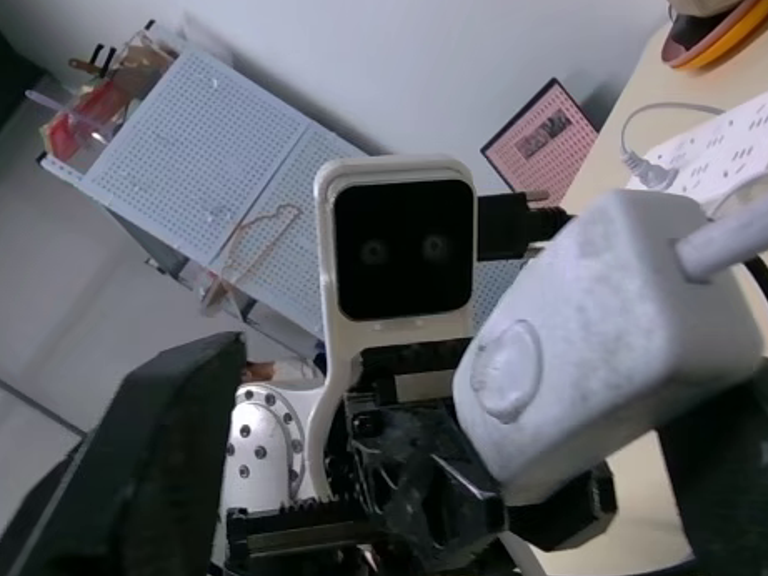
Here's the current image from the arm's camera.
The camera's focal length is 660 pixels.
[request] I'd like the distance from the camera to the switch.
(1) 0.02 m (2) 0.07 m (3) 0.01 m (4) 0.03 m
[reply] 2
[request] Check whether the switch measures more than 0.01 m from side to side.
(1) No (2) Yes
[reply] 2
